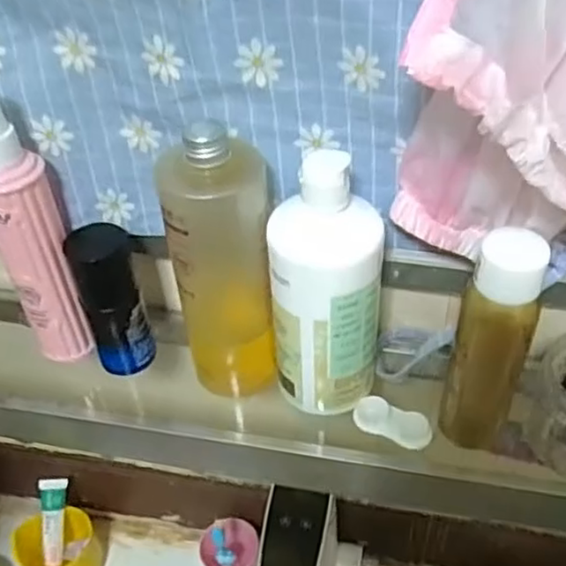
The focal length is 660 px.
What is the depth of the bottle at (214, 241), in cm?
43.6
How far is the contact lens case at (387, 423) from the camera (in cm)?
45.2
